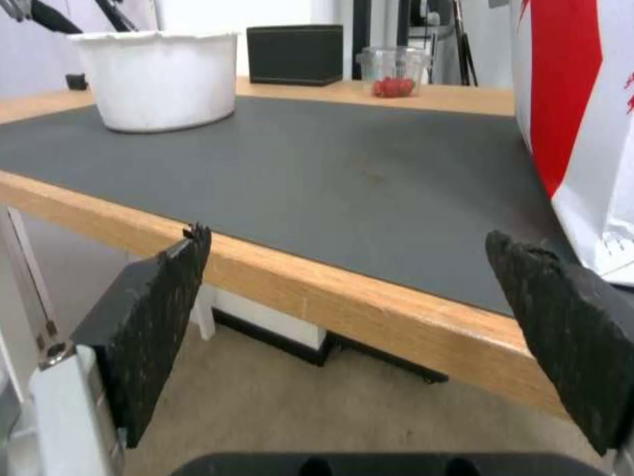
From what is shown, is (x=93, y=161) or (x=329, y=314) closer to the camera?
(x=329, y=314)

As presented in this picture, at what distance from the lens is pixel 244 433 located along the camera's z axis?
40.37 inches

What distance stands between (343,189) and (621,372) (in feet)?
0.77

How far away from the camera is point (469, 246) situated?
0.714 ft

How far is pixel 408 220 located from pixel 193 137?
31.6 cm

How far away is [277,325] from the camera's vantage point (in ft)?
4.19

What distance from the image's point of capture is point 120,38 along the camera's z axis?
0.39 m

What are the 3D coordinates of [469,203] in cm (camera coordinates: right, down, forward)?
(12.4, -2.0, 26.4)

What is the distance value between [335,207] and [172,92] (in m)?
0.28

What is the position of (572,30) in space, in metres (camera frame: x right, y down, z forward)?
(0.140, -0.086, 0.179)

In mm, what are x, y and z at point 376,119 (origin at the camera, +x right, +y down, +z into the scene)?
(87, -130, 484)

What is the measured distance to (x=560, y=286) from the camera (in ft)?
0.29

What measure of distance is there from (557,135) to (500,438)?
102.2 centimetres

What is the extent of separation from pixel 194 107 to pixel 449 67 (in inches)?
97.26

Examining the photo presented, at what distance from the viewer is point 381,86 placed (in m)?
0.62

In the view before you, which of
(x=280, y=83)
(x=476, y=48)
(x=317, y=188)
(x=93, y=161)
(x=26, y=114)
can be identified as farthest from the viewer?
(x=476, y=48)

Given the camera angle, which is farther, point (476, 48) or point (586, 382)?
point (476, 48)

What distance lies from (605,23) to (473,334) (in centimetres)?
12.9

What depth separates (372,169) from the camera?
1.087ft

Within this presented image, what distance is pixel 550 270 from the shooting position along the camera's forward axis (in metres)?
0.09

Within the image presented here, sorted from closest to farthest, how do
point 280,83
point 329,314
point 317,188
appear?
point 329,314, point 317,188, point 280,83

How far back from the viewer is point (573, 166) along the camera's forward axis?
18.5 cm

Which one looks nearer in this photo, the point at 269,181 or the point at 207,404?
the point at 269,181
